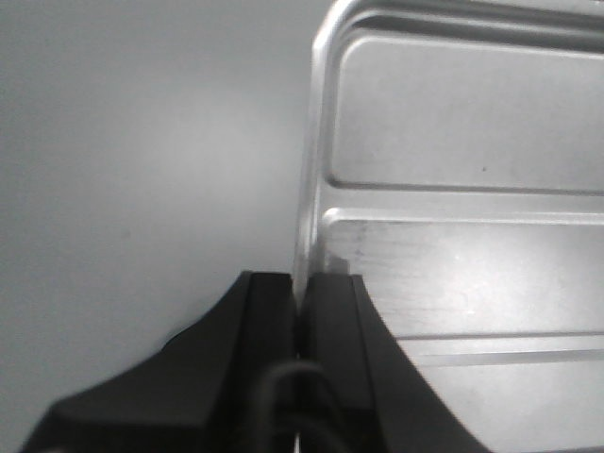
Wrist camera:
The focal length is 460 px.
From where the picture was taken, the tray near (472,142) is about 136 millimeters away.
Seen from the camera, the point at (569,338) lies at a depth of 152 millimeters.
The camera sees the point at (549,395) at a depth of 155 millimeters.
